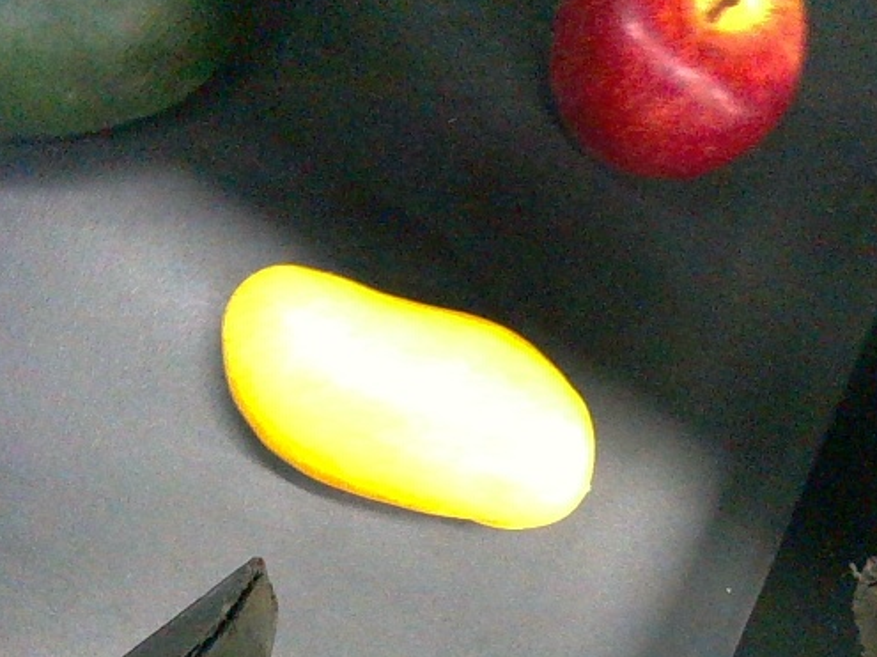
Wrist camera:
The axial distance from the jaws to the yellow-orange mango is 95 mm.
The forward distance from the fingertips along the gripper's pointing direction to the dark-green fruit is 118 mm.
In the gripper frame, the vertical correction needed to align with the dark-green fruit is 63 mm up.
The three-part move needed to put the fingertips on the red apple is 47 mm right, 56 mm up and 157 mm forward.
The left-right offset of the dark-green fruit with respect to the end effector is 117 mm left.
